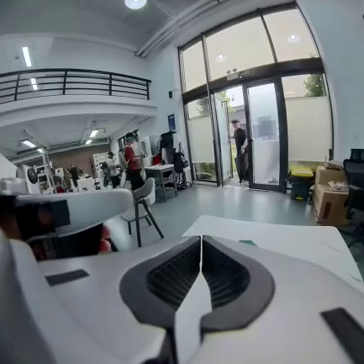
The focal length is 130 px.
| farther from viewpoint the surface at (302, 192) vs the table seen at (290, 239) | The surface at (302, 192) |
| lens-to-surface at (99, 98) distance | 2.66 m |
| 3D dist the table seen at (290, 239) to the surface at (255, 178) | 2.58 m |
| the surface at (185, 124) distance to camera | 3.56 m |
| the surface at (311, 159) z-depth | 1.66 m |
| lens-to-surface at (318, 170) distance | 1.29 m |
